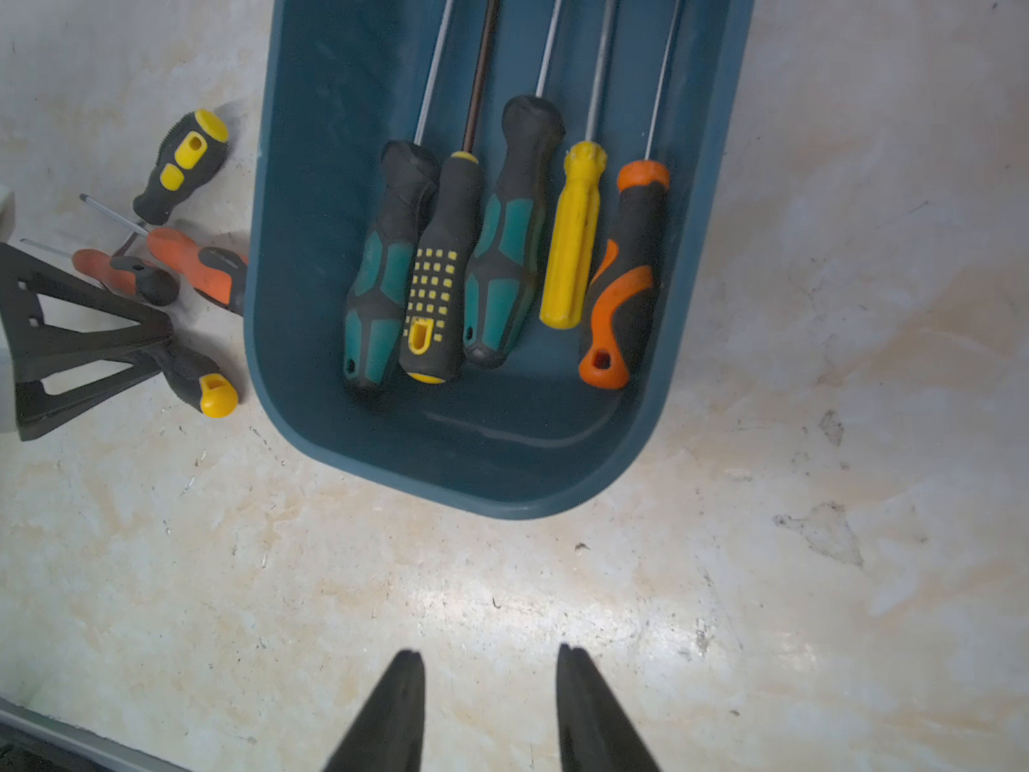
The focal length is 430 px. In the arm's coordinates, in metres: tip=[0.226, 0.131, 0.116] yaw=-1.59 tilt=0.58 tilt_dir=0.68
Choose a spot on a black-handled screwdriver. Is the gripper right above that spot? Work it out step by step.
Black-handled screwdriver: pixel (198, 382)
Spot straight below the gripper: (586, 522)
Gap right in the picture ≈ -0.228 m
Gap up in the picture ≈ 0.059 m
Picture right, in the arm's axes = (cos(yaw), sin(yaw)) = (cos(-1.59), sin(-1.59)) = (-0.019, -1.000)
Picture up, in the arm's axes = (-sin(yaw), cos(yaw)) = (1.000, -0.019)
Move = gap right · picture right + gap up · picture up = -0.228 · (-0.019, -1.000) + 0.059 · (1.000, -0.019) = (0.063, 0.227) m
Goal = tip + move = (0.226, 0.131) + (0.063, 0.227) = (0.289, 0.358) m
Distance to move = √(0.063² + 0.227²) = 0.236 m
Lined up (within 0.02 m)? 0.236 ≥ 0.02, so no
